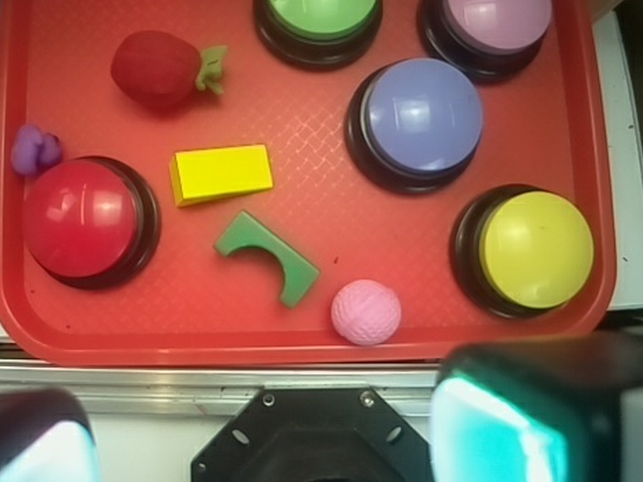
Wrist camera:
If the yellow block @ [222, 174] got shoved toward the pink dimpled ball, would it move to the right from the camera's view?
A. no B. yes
B.
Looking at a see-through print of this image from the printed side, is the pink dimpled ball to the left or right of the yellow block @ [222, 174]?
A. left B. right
B.
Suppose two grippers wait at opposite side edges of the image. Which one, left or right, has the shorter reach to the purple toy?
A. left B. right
A.
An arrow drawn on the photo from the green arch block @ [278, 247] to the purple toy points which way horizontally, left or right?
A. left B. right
A.
